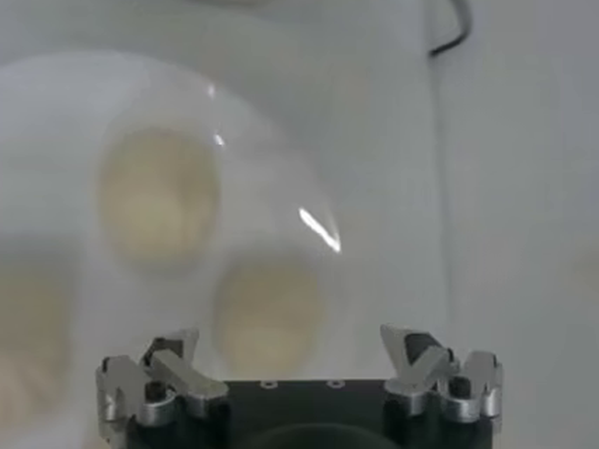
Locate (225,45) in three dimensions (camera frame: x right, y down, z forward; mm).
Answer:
(-61, -146, 376)

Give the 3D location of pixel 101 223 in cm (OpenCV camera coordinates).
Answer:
(-12.3, 0.0, 27.8)

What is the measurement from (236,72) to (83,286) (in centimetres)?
21.2

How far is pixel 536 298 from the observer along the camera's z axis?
0.437 meters

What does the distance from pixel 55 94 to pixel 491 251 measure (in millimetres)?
404

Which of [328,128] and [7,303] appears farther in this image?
[328,128]

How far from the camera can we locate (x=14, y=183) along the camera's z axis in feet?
0.817

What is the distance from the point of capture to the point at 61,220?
10.34 inches

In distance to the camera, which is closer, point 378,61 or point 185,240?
point 185,240

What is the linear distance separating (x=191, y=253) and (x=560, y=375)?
1.112ft

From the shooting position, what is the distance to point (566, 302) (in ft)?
1.389

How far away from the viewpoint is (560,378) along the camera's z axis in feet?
1.364

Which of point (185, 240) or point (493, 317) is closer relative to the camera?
point (185, 240)

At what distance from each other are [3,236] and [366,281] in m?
0.298

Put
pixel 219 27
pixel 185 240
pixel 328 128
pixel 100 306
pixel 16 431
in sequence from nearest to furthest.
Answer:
pixel 16 431, pixel 100 306, pixel 185 240, pixel 219 27, pixel 328 128

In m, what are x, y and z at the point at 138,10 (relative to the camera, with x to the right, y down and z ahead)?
(-0.117, -0.154, 0.327)

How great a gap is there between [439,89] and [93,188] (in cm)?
36.9

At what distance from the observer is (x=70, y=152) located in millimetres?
272

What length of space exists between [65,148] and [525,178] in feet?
1.319

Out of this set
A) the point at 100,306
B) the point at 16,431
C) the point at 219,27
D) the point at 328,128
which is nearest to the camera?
the point at 16,431

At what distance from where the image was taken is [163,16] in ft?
1.118

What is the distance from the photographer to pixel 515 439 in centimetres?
43.4

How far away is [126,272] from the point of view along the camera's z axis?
284 mm
